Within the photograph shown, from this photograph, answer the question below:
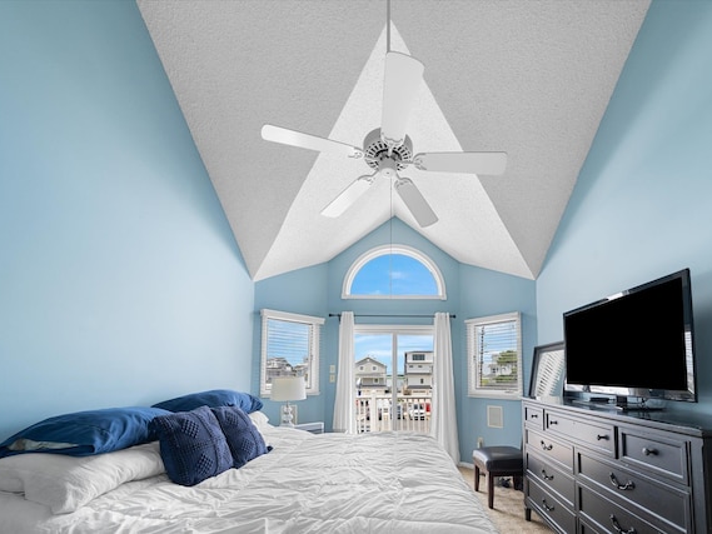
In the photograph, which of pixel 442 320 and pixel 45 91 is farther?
pixel 442 320

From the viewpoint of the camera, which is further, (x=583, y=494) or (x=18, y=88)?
(x=583, y=494)

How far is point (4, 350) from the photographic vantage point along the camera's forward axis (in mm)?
2065

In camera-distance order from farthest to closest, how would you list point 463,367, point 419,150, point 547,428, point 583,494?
point 463,367, point 419,150, point 547,428, point 583,494

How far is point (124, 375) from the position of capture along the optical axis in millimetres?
2912

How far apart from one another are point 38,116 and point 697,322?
10.8 ft

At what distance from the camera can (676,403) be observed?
256cm

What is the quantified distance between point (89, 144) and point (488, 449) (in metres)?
3.98

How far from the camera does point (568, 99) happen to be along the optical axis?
3.32 metres

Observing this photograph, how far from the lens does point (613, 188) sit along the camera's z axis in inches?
127

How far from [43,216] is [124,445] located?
112 centimetres

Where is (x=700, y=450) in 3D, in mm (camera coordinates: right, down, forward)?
(1172, 627, 1612)

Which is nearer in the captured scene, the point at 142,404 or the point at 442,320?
the point at 142,404

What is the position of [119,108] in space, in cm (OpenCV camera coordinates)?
(-142, -96, 295)

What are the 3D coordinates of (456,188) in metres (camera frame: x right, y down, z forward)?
(0.93, -0.73, 4.45)

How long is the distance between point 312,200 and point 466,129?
1676 mm

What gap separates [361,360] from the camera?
662cm

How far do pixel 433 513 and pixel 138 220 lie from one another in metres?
2.47

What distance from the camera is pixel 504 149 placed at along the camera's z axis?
372 cm

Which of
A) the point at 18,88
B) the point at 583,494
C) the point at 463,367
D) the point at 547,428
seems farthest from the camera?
the point at 463,367

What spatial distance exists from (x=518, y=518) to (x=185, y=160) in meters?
3.93

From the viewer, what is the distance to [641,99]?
290 cm

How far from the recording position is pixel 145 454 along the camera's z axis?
2167 mm
